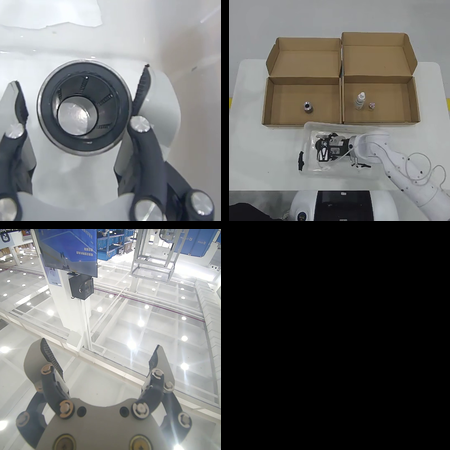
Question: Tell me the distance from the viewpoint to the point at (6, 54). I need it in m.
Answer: 0.160 meters.

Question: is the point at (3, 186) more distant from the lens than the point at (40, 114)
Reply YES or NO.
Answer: NO.

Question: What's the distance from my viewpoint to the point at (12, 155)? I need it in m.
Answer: 0.075 meters.

